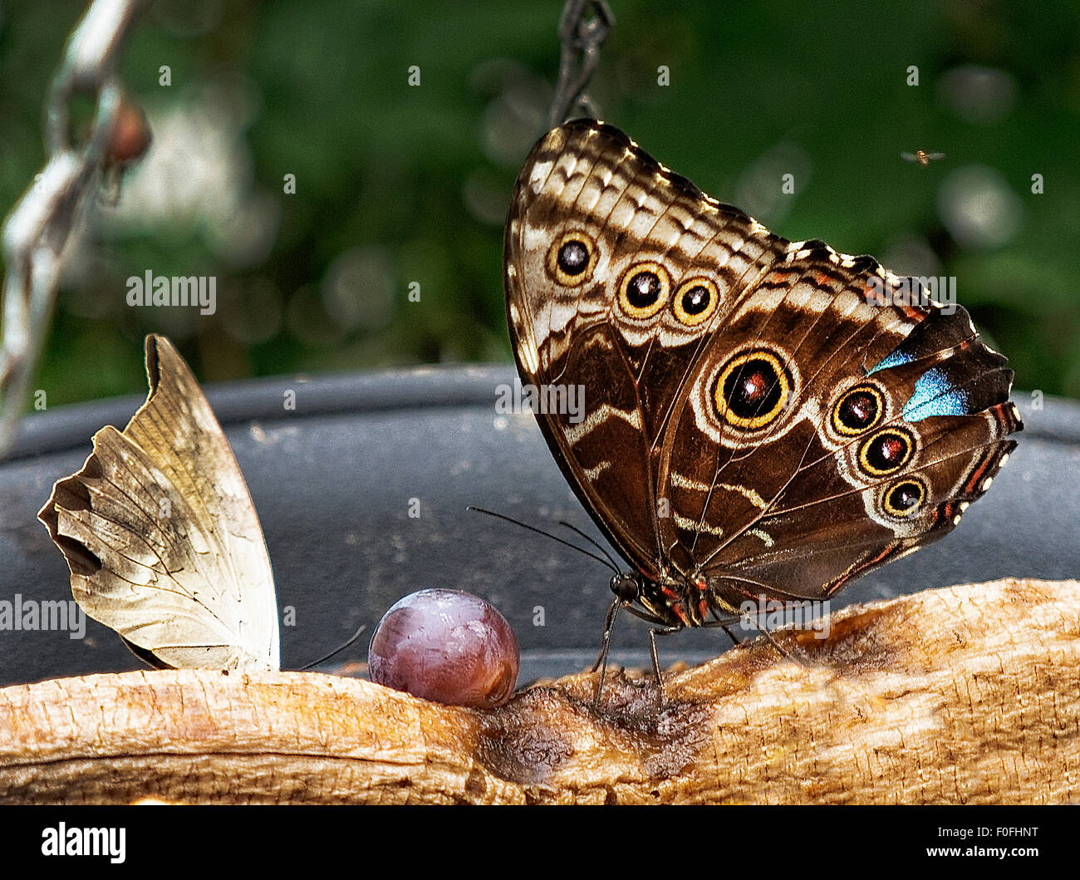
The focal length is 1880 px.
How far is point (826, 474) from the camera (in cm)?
28.7
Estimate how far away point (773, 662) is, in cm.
26.7
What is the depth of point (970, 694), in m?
0.262
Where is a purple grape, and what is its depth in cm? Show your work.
Location: (445, 649)
Edges: (371, 635), (517, 663)
Apparent span = sqrt((517 - 371)^2 + (663 - 635)^2) = 149 px
Real span ≈ 2.1 cm
Distance from the camera = focal length * real span / apparent span = 1880 * 2.1 / 149 = 26.5 cm
